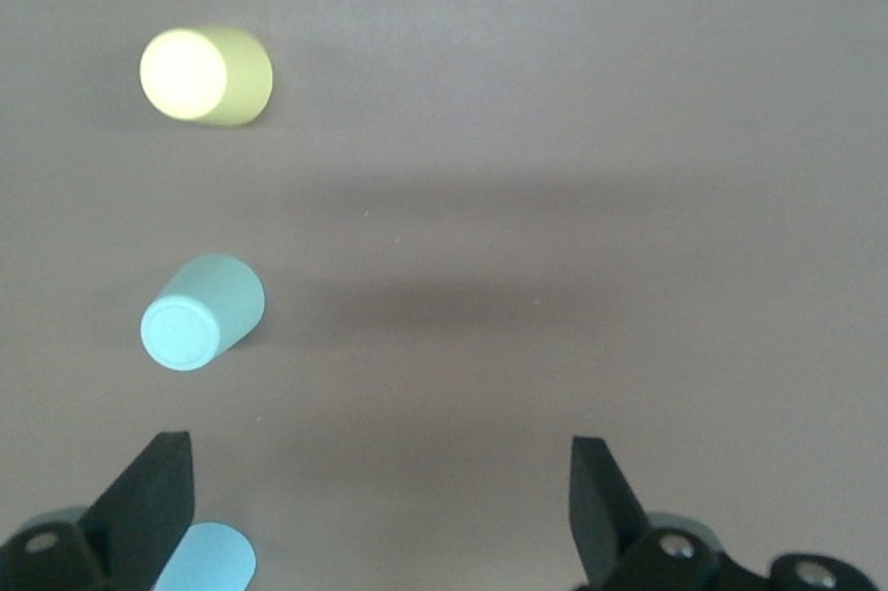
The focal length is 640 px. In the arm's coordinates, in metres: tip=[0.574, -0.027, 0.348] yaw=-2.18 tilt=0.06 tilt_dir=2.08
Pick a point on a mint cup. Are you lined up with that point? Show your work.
Mint cup: pixel (211, 304)
Going straight down, the gripper lands at: (424, 217)
Gap right in the picture: about -0.148 m
Gap up in the picture: about -0.050 m
Picture right, in the arm's axes = (cos(yaw), sin(yaw)) = (cos(-2.18), sin(-2.18)) = (-0.572, -0.820)
Picture up, in the arm's axes = (-sin(yaw), cos(yaw)) = (0.820, -0.572)
Move = gap right * picture right + gap up * picture up = -0.148 * (-0.572, -0.820) + (-0.050) * (0.820, -0.572) = (0.044, 0.150) m
New position = tip + move = (0.574, -0.027) + (0.044, 0.150) = (0.618, 0.123) m
Length of the move = sqrt(0.044^2 + 0.150^2) = 0.156 m
Lined up (within 0.02 m)? 0.156 >= 0.02, so no
